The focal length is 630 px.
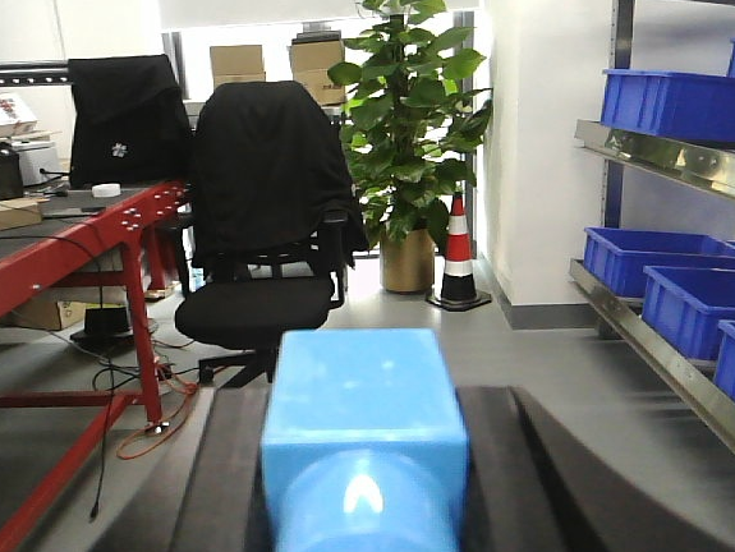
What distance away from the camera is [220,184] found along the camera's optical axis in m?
2.222

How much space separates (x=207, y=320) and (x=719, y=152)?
57.23 inches

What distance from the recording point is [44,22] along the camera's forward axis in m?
3.028

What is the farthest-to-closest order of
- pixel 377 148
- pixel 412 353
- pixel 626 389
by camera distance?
pixel 377 148
pixel 626 389
pixel 412 353

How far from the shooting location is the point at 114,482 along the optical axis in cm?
187.3

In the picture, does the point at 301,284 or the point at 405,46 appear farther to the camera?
the point at 405,46

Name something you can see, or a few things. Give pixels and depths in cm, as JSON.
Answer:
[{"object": "blue block", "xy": [367, 392], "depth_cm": 9.3}]

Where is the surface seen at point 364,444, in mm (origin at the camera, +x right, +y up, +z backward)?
(0, -22, -84)

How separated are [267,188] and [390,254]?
103.8 cm

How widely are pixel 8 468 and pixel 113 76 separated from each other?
1311 mm

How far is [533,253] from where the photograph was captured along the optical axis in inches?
103.06

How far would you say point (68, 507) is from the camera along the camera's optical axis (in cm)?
177.3

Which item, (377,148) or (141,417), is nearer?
(141,417)

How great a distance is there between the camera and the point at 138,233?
2.068 m

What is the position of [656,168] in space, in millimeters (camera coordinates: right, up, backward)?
(789, 296, -1737)

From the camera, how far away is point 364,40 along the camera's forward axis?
291.8 cm

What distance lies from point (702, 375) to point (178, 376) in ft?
5.998

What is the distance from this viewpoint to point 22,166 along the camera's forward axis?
225.4cm
